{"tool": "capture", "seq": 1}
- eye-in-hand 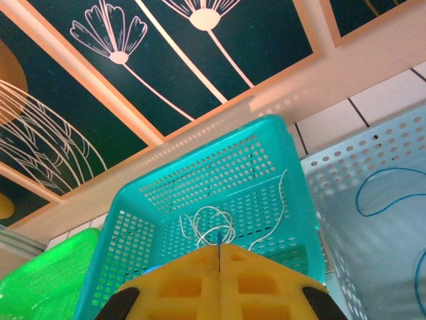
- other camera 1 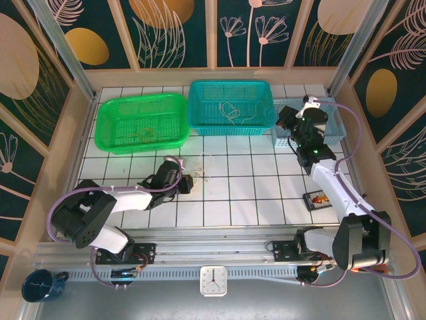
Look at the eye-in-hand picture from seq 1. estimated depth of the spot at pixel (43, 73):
436 millimetres
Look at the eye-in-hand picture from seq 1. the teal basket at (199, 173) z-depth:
463 millimetres
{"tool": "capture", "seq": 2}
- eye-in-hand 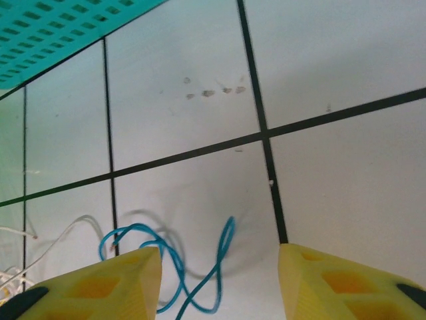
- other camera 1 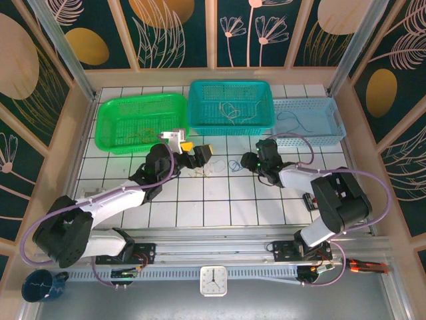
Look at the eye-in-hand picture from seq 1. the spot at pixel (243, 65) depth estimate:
427 millimetres
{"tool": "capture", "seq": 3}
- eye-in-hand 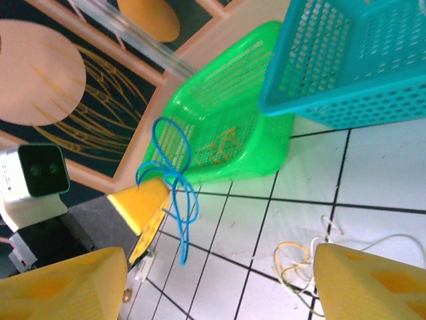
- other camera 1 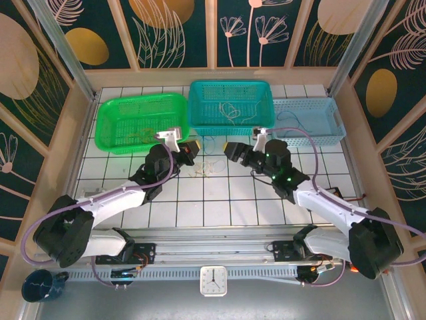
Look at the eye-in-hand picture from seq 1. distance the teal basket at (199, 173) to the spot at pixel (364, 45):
332 millimetres
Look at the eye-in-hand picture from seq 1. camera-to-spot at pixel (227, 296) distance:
60 millimetres
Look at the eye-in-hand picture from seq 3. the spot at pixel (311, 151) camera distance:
358 millimetres
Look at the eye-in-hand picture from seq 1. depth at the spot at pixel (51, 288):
598 millimetres
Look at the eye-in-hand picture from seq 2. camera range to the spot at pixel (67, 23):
154 millimetres
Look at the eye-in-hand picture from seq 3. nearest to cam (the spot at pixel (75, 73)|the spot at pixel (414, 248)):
the spot at pixel (414, 248)
